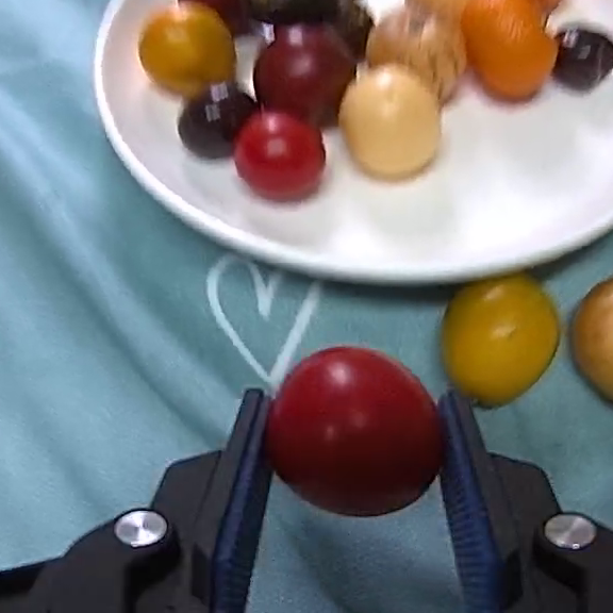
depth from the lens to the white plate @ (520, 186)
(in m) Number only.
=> 0.250
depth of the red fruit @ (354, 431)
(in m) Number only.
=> 0.104
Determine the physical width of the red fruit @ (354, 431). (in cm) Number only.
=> 3.0
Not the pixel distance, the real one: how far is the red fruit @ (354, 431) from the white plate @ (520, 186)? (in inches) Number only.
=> 6.6
